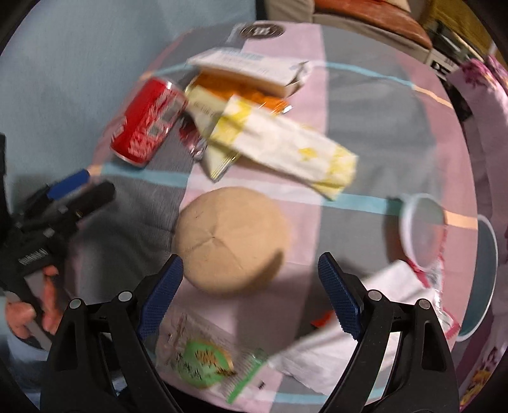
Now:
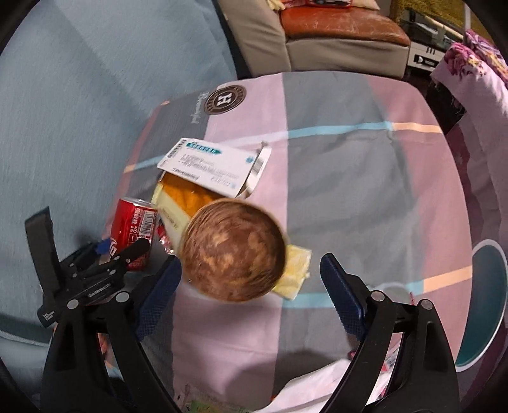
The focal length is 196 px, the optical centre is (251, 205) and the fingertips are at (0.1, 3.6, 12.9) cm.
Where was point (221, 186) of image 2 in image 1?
[269, 76]
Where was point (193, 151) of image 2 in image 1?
[231, 55]
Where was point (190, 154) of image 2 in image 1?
[227, 56]
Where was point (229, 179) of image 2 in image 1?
[277, 73]
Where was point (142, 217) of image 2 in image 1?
[169, 102]
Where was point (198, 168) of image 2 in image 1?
[239, 64]
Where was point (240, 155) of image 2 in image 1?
[283, 63]
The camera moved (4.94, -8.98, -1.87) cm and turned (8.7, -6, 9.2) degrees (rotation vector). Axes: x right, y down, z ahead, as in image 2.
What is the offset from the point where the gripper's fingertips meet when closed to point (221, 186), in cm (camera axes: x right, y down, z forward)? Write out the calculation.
Match in image 1: (269, 76)
Lens distortion: too large to triangulate
Depth by eye: about 19.9 cm
Right of the camera = (x - centre x) * depth / focal length = (221 - 251) * 19.9 / 196 = -3.0 cm
Down from the camera = (y - centre y) * depth / focal length = (186 - 205) * 19.9 / 196 = -1.9 cm
From the fingertips = (right, down, depth) - fingertips = (-3.0, -1.9, 19.9) - (0.1, 3.6, 12.9) = (-3.1, -5.5, 7.0) cm
Between the fingers? no
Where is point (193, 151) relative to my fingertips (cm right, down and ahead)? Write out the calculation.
Match in image 1: (231, 55)
Lens distortion: too large to triangulate
Depth by eye: about 24.0 cm
Right of the camera: about -7.5 cm
Down from the camera: about -7.0 cm
From the fingertips = (right, down, depth) - fingertips = (-7.5, -7.0, 24.0) - (0.1, 3.6, 12.9) = (-7.6, -10.6, 11.1) cm
Between the fingers? no
